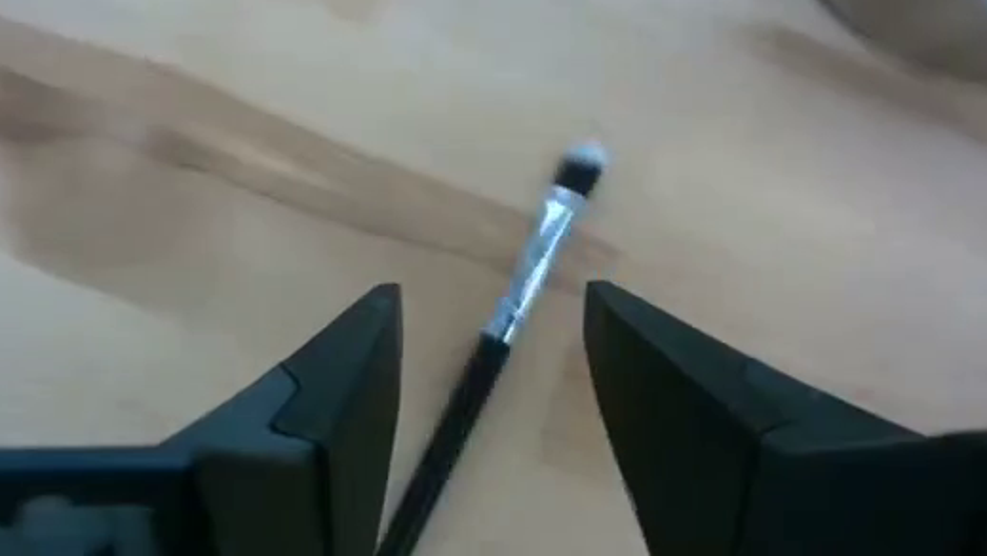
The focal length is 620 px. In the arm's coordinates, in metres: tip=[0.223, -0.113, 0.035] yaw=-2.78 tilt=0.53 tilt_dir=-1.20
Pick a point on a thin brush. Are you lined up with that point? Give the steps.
Thin brush: at (529, 278)
Spot straight below the gripper: (487, 314)
Error right in the picture ~ 0.011 m
Error up in the picture ~ 0.010 m
Picture right, in the arm's axes = (cos(yaw), sin(yaw)) = (cos(-2.78), sin(-2.78)) = (-0.935, -0.354)
Picture up, in the arm's axes = (-sin(yaw), cos(yaw)) = (0.354, -0.935)
Move = error right * picture right + error up * picture up = 0.011 * (-0.935, -0.354) + 0.010 * (0.354, -0.935) = (-0.007, -0.013) m
New position = tip + move = (0.223, -0.113) + (-0.007, -0.013) = (0.216, -0.126) m
Distance to move = sqrt((-0.007)**2 + (-0.013)**2) = 0.015 m
Lined up (within 0.02 m)? 0.015 < 0.02, so yes
